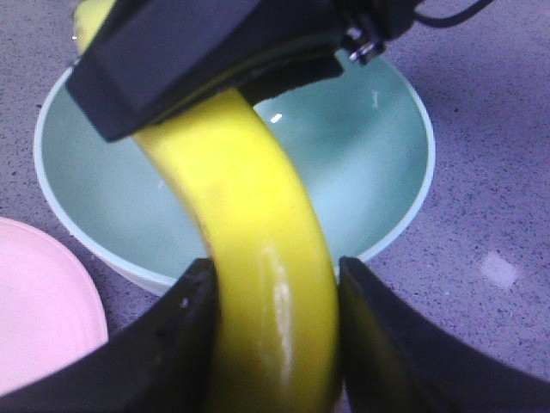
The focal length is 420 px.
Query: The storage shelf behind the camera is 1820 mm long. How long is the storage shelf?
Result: The storage shelf is 1820 mm long.
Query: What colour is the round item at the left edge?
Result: Pink
Query: What's the depth to the banana seen at (258, 258) in centimetres?
Result: 9.8 centimetres
Query: Now determine: pixel (100, 268) or pixel (246, 360), which is farther from the camera?
Result: pixel (100, 268)
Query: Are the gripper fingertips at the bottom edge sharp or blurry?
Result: Blurry
Query: How far away from the viewer does pixel (414, 130) sit in centimetres?
Result: 22.9 centimetres
Query: Pick the nearer of the bowl seen at (369, 163) and pixel (204, 311).
Result: pixel (204, 311)
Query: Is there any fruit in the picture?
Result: Yes, there is.
